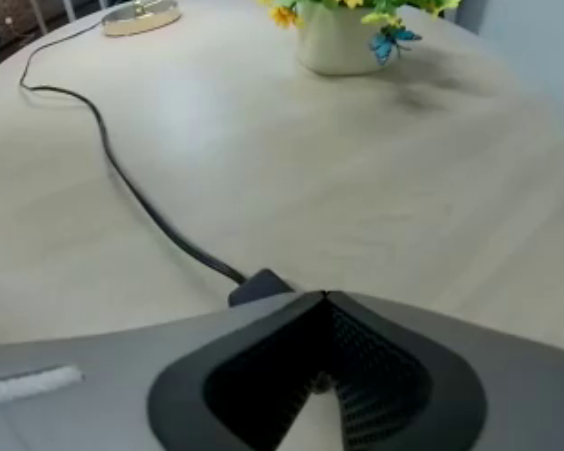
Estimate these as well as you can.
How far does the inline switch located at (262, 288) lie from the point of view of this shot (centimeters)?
14.1
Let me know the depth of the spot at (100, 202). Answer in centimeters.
17.4
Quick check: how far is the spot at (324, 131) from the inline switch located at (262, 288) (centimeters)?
13.0
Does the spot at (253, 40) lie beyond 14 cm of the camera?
yes
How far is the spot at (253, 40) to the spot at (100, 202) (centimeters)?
28.7
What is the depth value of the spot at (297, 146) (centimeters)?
19.6
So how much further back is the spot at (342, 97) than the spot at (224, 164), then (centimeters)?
4.2
